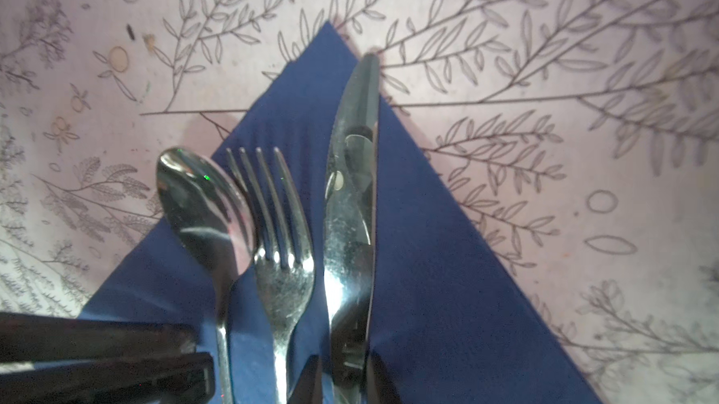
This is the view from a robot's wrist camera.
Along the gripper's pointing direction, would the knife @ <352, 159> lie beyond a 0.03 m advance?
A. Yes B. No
B
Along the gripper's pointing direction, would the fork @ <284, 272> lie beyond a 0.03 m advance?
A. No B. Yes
A
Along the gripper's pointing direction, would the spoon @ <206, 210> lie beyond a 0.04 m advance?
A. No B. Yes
A
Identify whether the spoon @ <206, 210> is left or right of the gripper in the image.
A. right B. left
B
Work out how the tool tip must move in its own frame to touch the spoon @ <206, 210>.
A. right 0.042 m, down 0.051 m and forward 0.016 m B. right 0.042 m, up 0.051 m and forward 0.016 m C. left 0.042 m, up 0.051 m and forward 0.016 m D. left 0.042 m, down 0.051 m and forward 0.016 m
C
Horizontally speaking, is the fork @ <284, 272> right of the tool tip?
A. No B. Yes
A
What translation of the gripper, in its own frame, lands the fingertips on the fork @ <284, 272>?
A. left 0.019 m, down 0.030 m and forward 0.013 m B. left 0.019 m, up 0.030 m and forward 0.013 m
B
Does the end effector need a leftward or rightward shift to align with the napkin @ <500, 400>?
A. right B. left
A
